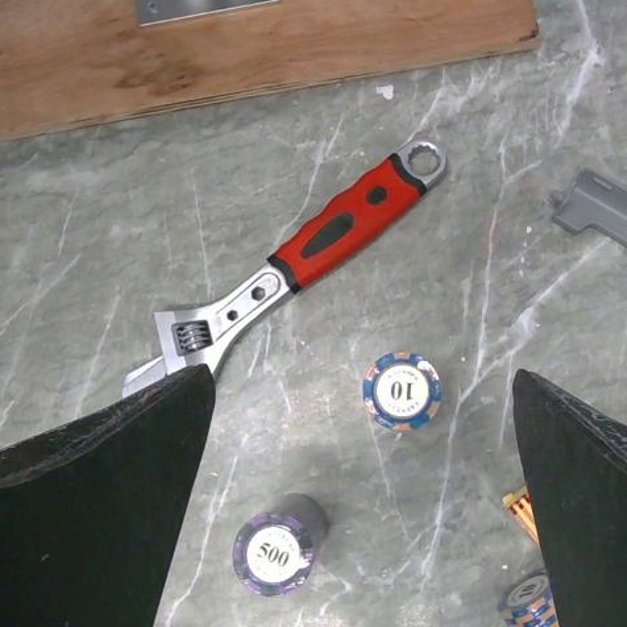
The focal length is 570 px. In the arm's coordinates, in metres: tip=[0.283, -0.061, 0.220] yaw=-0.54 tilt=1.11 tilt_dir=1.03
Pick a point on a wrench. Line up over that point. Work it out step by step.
Wrench: pixel (200, 331)
Going straight down, the gripper lands at: (371, 412)
Offset right in the image ≈ -0.108 m
Offset up in the image ≈ 0.052 m
Image right, in the arm's axes = (cos(yaw), sin(yaw)) = (cos(-0.54), sin(-0.54)) = (0.858, -0.514)
Image up, in the arm's axes = (-sin(yaw), cos(yaw)) = (0.514, 0.858)
Move = offset right * image right + offset up * image up = -0.108 * (0.858, -0.514) + 0.052 * (0.514, 0.858) = (-0.066, 0.100) m
Target = tip + move = (0.283, -0.061) + (-0.066, 0.100) = (0.217, 0.039) m
Length of the move = sqrt((-0.066)^2 + 0.100^2) = 0.120 m
Lined up to begin with (within 0.02 m)? 0.120 >= 0.02, so no
